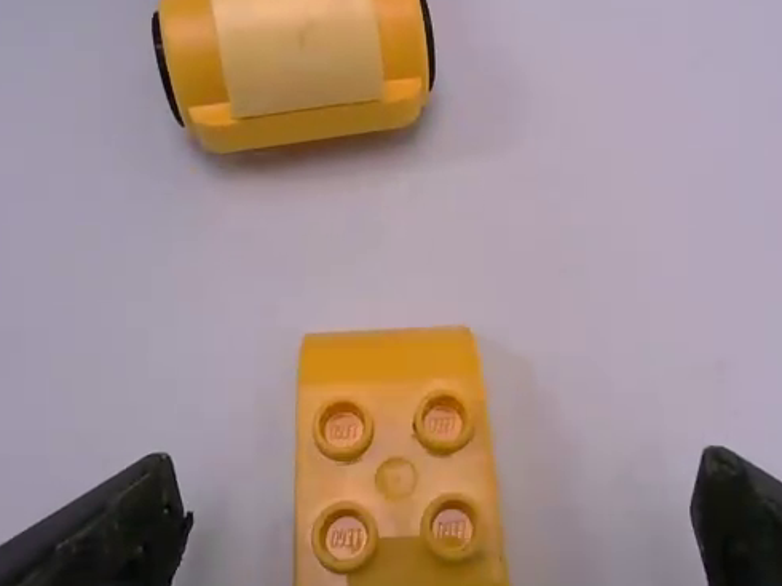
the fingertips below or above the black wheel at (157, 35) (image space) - below
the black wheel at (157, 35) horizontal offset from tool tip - 6.0 cm to the left
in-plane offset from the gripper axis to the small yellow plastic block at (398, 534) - 0.6 cm to the left, then 0.3 cm down
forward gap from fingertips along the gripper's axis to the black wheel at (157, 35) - 7.0 cm
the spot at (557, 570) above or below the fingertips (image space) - below
